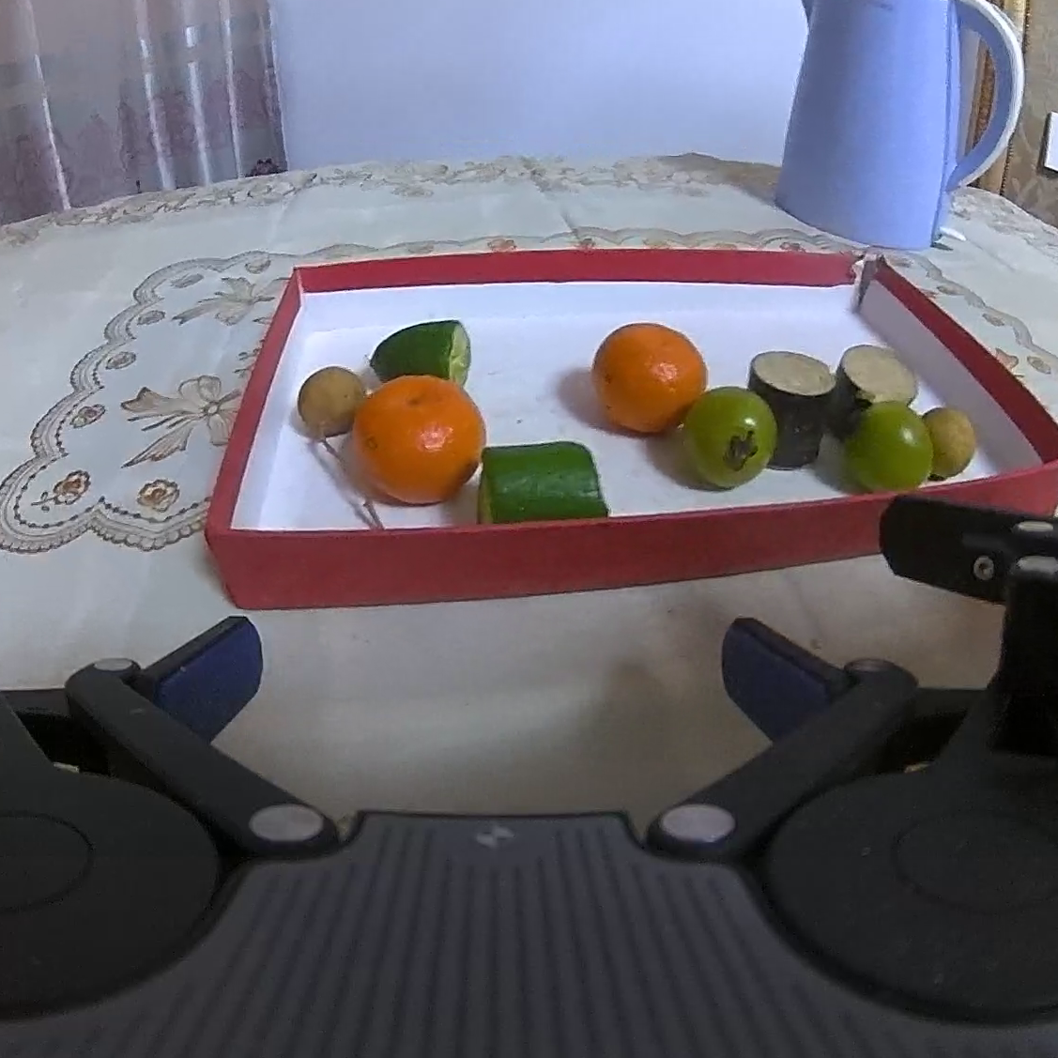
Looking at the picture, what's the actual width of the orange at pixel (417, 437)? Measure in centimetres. Something like 4.3 cm.
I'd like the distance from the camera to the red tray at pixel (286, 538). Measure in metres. Estimated at 0.181 m.
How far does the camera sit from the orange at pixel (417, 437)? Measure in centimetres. Maybe 22.1 cm.
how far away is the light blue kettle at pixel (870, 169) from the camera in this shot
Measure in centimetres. The light blue kettle at pixel (870, 169) sits about 46.4 cm away.
